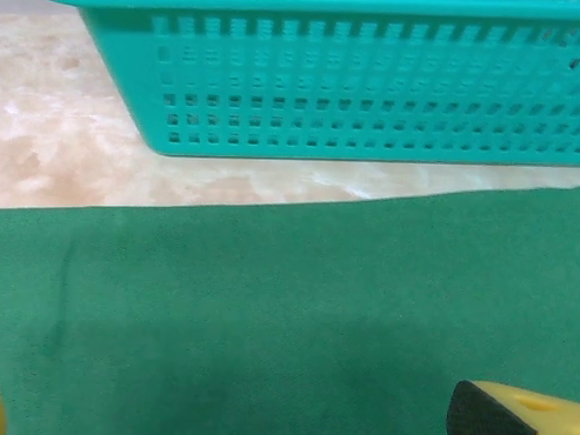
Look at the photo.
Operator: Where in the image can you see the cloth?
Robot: (228, 296)
